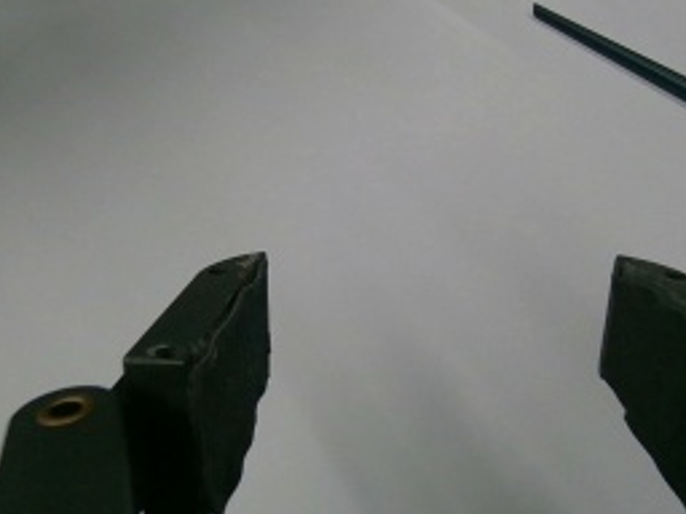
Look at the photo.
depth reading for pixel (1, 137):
29.7 cm
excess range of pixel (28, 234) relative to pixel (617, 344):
16.2 cm
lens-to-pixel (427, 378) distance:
18.6 cm
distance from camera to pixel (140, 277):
23.1 cm
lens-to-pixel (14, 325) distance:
22.8 cm
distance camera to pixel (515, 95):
25.2 cm
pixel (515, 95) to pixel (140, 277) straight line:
17.5 cm
